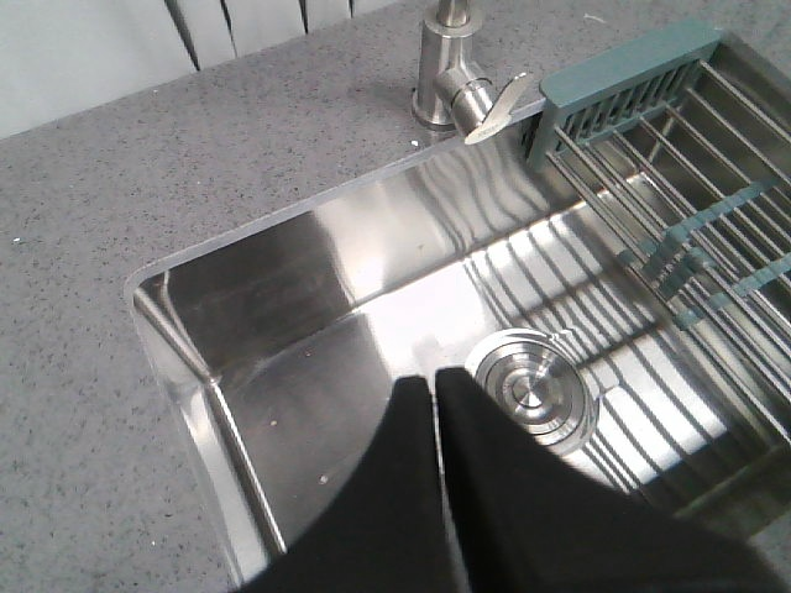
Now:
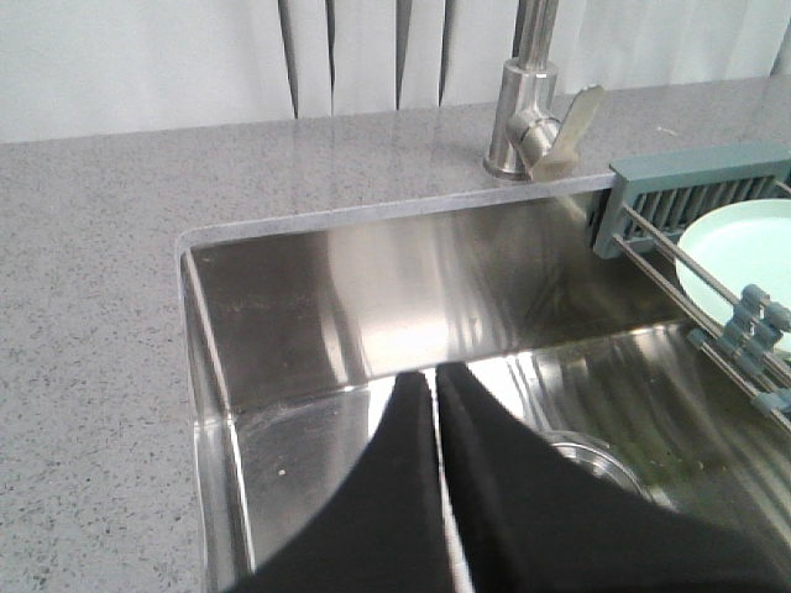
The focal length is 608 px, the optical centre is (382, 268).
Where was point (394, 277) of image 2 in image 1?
[341, 240]
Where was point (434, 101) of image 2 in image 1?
[345, 11]
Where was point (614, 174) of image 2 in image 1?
[545, 100]
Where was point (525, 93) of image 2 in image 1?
[450, 52]
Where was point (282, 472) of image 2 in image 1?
[274, 423]
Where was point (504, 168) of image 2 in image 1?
[435, 120]
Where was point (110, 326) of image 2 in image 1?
[98, 416]
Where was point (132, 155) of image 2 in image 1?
[37, 172]
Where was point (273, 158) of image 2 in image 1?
[191, 145]
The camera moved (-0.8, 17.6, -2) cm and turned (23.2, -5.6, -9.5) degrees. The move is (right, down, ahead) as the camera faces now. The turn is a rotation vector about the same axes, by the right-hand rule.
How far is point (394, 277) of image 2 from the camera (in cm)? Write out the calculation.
Same point in image 1: (341, 240)
Lens distortion: small
Corrected for the turn = (341, 240) rotated by (-23.2, 5.6, 9.5) degrees = (384, 493)
Shift in y = 493 - 277 = 216 px
Pixels from centre = 493 - 268 = 225 px
Depth = (focal length · move down - pixels from centre · move ahead) / shift = (608 · 17.6 - 225 · (-2)) / 216 = (10700.8 - (-450)) / 216 = 11150.8 / 216 = 51.6 cm
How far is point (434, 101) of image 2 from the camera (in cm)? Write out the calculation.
Same point in image 1: (345, 11)
Lens distortion: small
Corrected for the turn = (345, 11) rotated by (-23.2, 5.6, 9.5) degrees = (426, 272)
Shift in y = 272 - 101 = 171 px
Pixels from centre = 272 - 268 = 4 px
Depth = (focal length · move down - pixels from centre · move ahead) / shift = (608 · 17.6 - 4 · (-2)) / 171 = (10700.8 - (-8)) / 171 = 10708.8 / 171 = 62.6 cm
